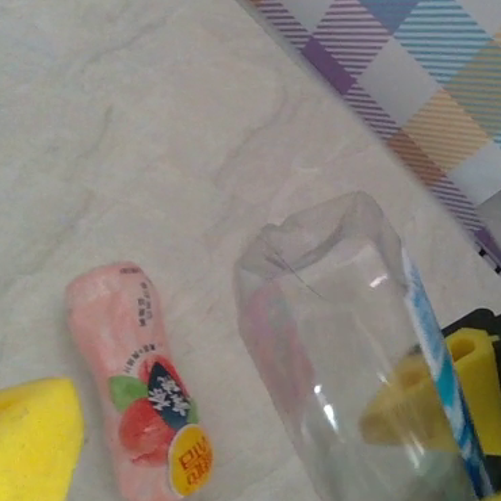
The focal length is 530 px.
Say the plastic bottle at (333, 303) is blown leftward. Does it drift toward the middle or the edge of the image?
a. the middle
b. the edge
a
Would turning the camera to the left make the pink-labelled bottle at (159, 443) drift toward the edge of the frame?
a. no
b. yes
a
From the middle of the image, which direction, right or left, should a sideways sweep go so that it meets the plastic bottle at (333, 303) on its way to the border?
a. left
b. right
b
To get the pink-labelled bottle at (159, 443) more centred, should the arm rotate the camera a bit right?
a. yes
b. no
b
